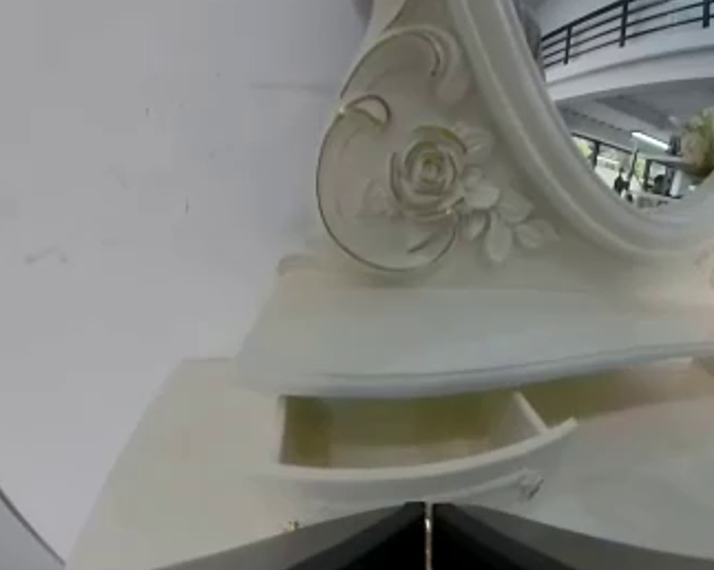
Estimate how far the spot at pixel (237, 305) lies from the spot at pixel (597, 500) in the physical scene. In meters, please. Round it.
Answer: 0.35
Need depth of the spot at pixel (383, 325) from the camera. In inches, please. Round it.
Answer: 9
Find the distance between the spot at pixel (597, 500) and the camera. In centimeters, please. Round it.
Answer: 17
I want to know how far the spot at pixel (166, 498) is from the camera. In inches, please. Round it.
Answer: 7
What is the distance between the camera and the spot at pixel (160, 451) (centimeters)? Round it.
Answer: 23
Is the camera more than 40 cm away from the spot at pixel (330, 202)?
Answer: no
